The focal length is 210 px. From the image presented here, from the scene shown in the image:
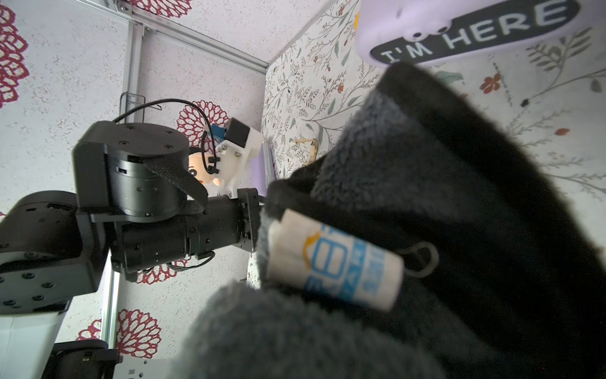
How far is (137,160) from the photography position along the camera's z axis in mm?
150

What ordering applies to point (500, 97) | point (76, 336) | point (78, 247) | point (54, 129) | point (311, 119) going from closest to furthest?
point (78, 247) < point (500, 97) < point (311, 119) < point (54, 129) < point (76, 336)

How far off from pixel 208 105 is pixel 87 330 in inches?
26.90

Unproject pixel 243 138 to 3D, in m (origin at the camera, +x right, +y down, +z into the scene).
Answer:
(-0.065, -0.051, 0.244)

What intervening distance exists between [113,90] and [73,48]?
4.34 inches

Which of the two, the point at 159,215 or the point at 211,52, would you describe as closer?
the point at 159,215

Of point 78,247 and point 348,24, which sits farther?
point 348,24

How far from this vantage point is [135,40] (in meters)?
0.572

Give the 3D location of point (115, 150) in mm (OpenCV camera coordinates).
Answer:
(-125, -22, 142)

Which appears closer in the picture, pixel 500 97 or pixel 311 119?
pixel 500 97

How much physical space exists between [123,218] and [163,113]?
1.928 feet

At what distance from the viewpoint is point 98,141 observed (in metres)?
0.142

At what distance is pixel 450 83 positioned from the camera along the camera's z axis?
0.237 metres

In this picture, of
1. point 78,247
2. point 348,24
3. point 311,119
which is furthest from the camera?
point 311,119

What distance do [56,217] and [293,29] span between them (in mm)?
615

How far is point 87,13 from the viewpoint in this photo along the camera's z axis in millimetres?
531

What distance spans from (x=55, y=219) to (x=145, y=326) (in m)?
0.695

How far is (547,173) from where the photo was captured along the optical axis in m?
0.171

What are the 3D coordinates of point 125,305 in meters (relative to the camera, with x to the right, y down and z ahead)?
(-0.510, 0.327, 0.616)

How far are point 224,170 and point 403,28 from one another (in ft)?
0.714

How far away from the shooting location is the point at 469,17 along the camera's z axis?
16.1 cm

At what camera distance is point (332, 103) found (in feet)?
1.346

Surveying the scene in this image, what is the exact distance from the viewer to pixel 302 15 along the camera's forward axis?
0.525 metres
